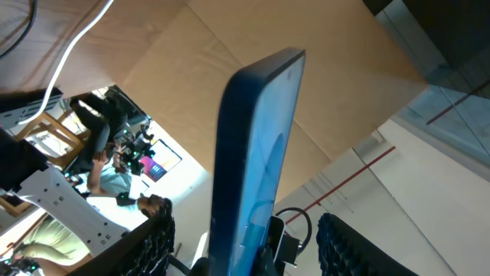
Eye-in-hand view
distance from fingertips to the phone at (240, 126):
5.6 cm.
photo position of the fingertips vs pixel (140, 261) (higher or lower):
Higher.
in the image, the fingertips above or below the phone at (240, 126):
Below.
